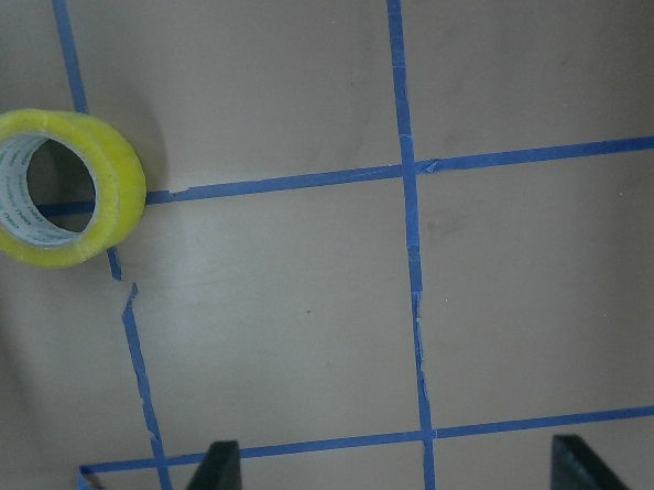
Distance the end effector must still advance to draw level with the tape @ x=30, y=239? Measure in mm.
219 millimetres ahead.
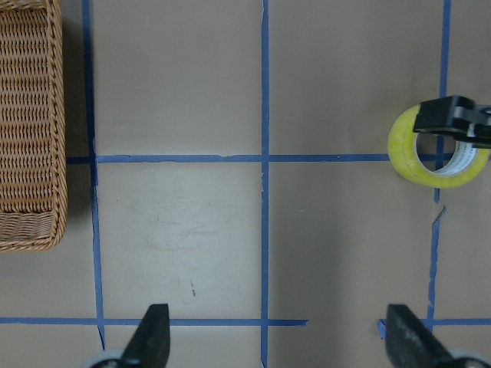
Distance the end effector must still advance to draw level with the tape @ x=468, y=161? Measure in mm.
296 millimetres ahead.
